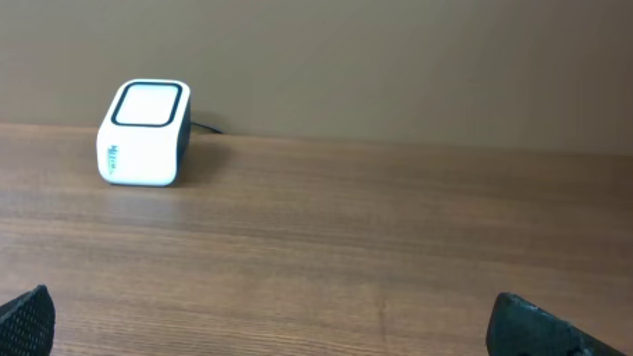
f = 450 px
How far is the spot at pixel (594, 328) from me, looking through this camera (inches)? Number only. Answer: 14.3
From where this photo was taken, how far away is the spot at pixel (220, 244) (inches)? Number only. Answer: 16.2
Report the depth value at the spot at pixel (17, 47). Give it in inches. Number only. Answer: 22.1
